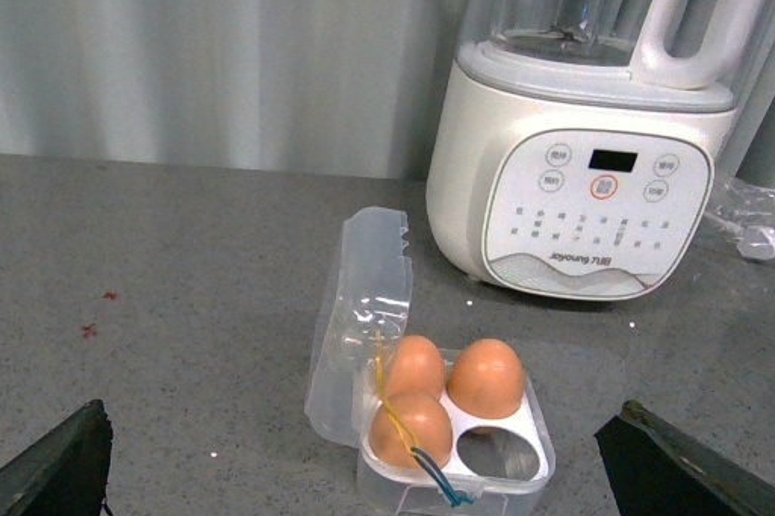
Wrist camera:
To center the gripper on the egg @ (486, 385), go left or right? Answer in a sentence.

The egg @ (486, 385) lies to the gripper's right.

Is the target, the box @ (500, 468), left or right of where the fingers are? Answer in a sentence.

Relative to the end effector, the box falls on the right.

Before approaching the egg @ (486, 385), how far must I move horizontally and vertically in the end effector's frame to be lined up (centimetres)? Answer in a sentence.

Aligning the claw with the egg @ (486, 385) in the gripper's own frame takes 9.0 centimetres to the right and 13.2 centimetres down.

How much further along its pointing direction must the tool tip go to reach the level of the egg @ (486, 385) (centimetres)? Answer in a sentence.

The axial distance from the jaws to the egg @ (486, 385) is 17.7 centimetres.

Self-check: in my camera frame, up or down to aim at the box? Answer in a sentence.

To face the box head-on, the arm should shift in its camera frame down.

